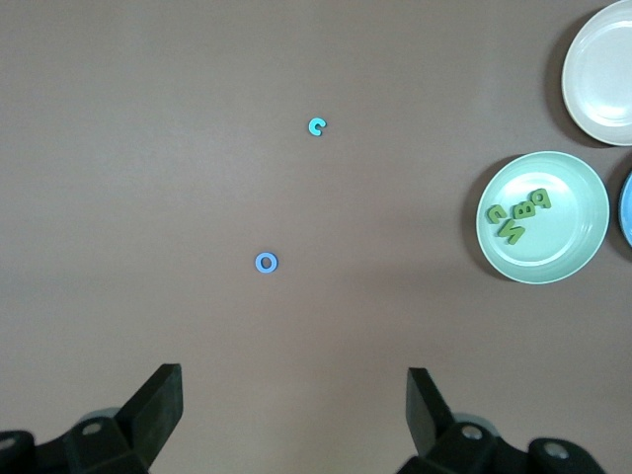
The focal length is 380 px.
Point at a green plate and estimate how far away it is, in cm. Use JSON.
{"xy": [543, 214], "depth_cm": 58.2}
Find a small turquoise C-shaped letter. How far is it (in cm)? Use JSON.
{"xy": [317, 122], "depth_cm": 56.3}
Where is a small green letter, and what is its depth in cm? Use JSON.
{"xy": [497, 212], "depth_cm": 57.8}
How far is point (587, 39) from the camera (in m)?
0.540
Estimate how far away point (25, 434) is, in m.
0.104
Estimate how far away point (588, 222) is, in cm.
57.5
